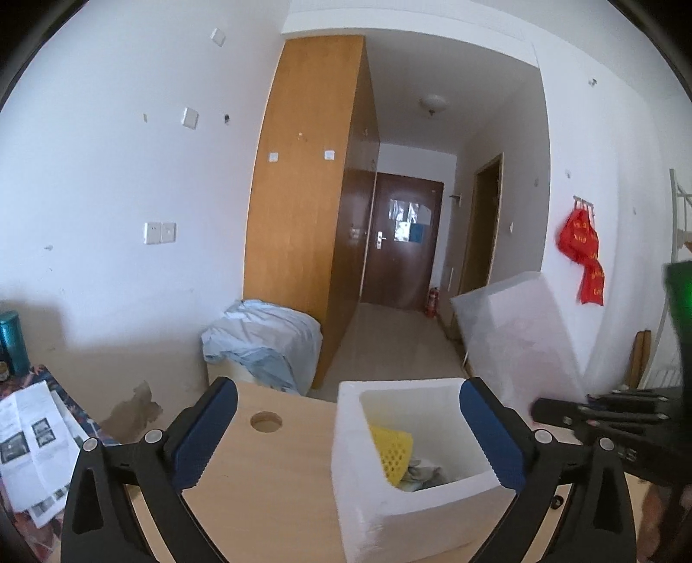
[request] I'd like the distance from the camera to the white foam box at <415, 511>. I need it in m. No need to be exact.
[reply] 0.14
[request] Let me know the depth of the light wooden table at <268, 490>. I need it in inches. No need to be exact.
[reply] 11
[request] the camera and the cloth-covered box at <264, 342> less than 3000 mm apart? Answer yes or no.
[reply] Yes.
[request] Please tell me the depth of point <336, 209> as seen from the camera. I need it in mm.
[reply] 1492
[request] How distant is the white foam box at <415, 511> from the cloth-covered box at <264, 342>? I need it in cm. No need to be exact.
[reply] 119
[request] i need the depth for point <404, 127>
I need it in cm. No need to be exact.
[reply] 284
